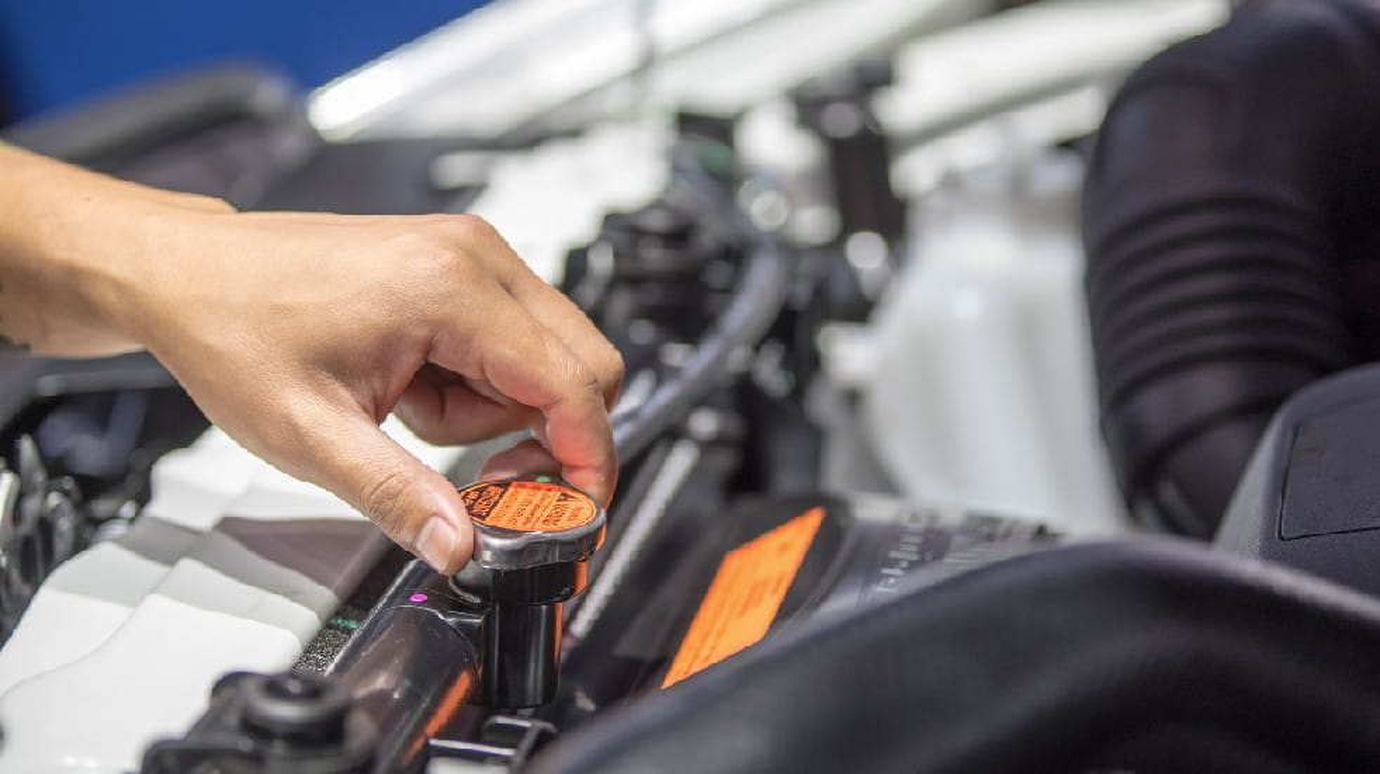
Need to know if the spot at (x=1213, y=621) is further from the camera than the orange sticker at (x=745, y=596). Answer yes or no.
Answer:
No.
Between the spot at (x=1189, y=180) and the coolant reservoir, what's closest to the camera? Answer in a sentence.
Answer:
Comparing the spot at (x=1189, y=180) and the coolant reservoir, the smaller distance from the camera belongs to the spot at (x=1189, y=180).
What's the z-distance of the spot at (x=269, y=267) from the camera in inches? Answer in a sentence.
Answer:
The distance from the camera to the spot at (x=269, y=267) comes out to 28.9 inches.
Can you estimate how far the coolant reservoir at (x=994, y=356) is from the orange sticker at (x=745, y=596) in inches? Answer in a sentence.
Answer:
Measured in 3D, the distance from the orange sticker at (x=745, y=596) to the coolant reservoir at (x=994, y=356) is 16.5 inches.
Depth reading at the spot at (x=332, y=263) in inches? Answer in a sentence.
Answer:
The range from the camera to the spot at (x=332, y=263) is 28.7 inches.
